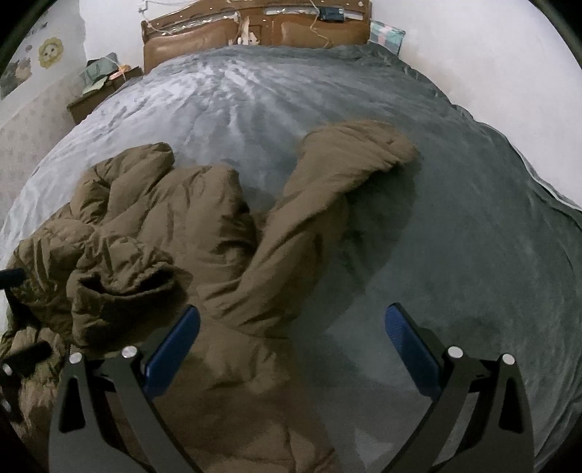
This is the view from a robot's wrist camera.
**Looking at this photo, what's the depth of point (191, 215)?**
21.1 cm

**Looking at this photo, what's the depth of point (325, 349)?**
18.2 cm

**Looking at this photo, what's the depth of point (376, 190)?**
29.2 cm

**Looking at this photo, what's the depth of point (137, 165)?**
27.0 cm

